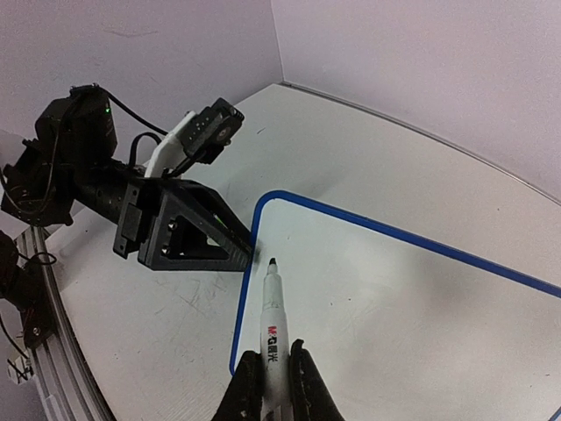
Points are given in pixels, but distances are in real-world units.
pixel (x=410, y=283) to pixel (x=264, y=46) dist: 75.8 centimeters
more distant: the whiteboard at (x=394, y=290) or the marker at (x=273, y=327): The whiteboard
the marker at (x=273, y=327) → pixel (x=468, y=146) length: 60.5 centimeters
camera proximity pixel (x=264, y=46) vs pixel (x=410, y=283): Pixel (x=410, y=283)
